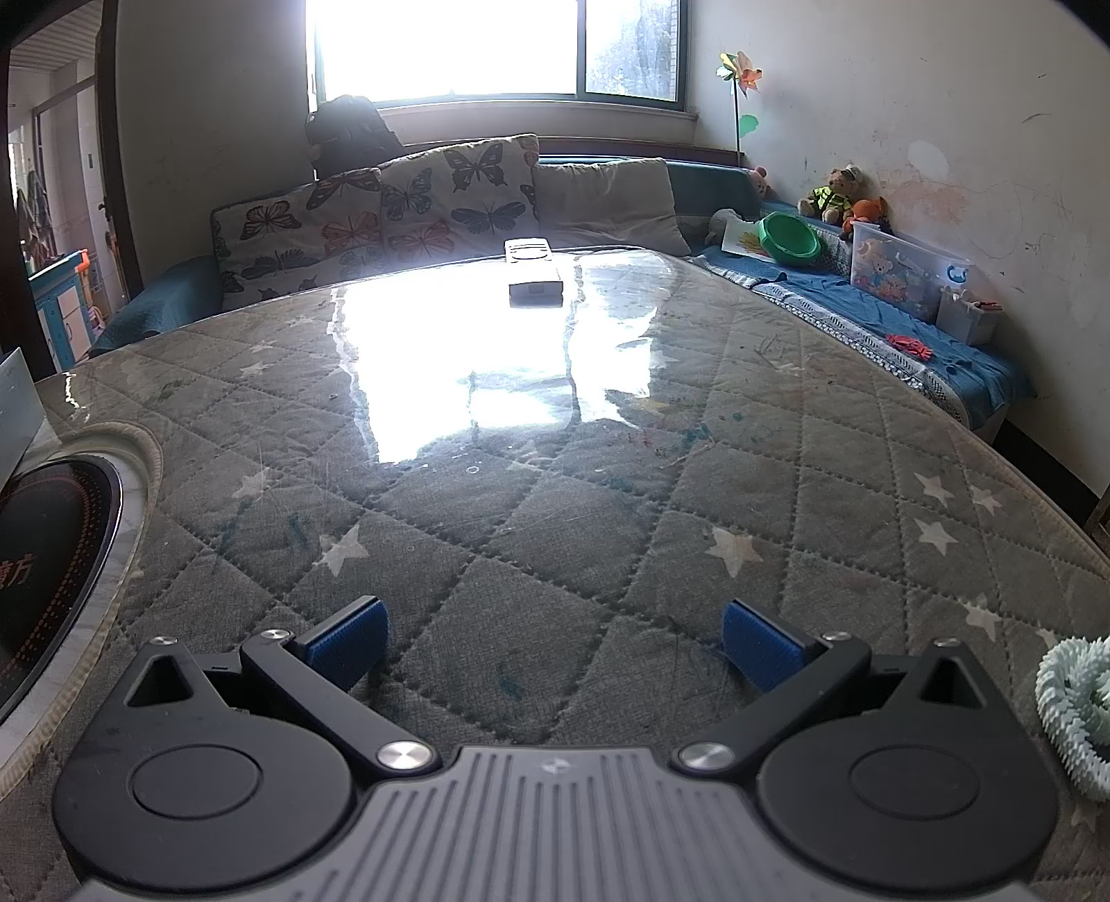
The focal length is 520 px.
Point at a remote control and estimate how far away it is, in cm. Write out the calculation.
Location: (533, 273)
Edge pixels: (508, 275), (558, 270)
Apparent size = sqrt((558 - 508)**2 + (275 - 270)**2) = 50 px
Physical size ~ 4.4 cm
Distance = focal length * physical size / apparent size = 520 * 4.4 / 50 = 45.8 cm
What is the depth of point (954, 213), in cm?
129.1
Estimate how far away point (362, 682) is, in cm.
14.4
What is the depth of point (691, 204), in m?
1.94
